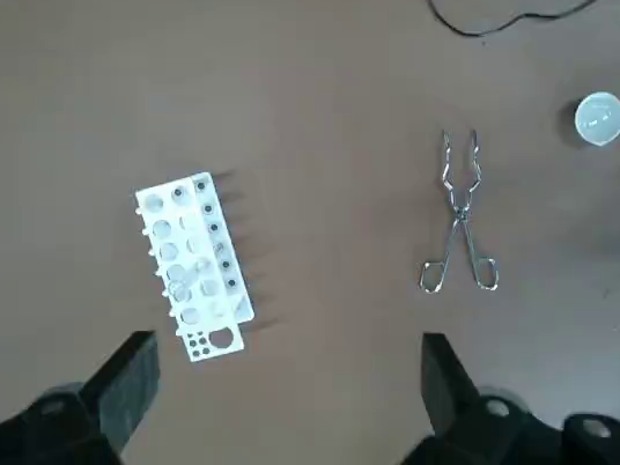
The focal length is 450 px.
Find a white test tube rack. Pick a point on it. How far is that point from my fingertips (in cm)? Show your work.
Where the fingertips would meet: pixel (292, 339), depth ≈ 15.6 cm
White test tube rack: pixel (191, 268), depth ≈ 54.2 cm
Forward = object depth - fingertip depth = 54.2 - 15.6 = 38.6 cm
Right of the fingertips ≈ -14.3 cm
Down from the fingertips ≈ 4.0 cm
Straight-line distance = √(forward² + right² + down²) = √(38.6² + (-14.3)² + 4.0²) = 41.4 cm
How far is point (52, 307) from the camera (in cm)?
64.8
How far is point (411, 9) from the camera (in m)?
0.59
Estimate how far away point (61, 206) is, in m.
0.63
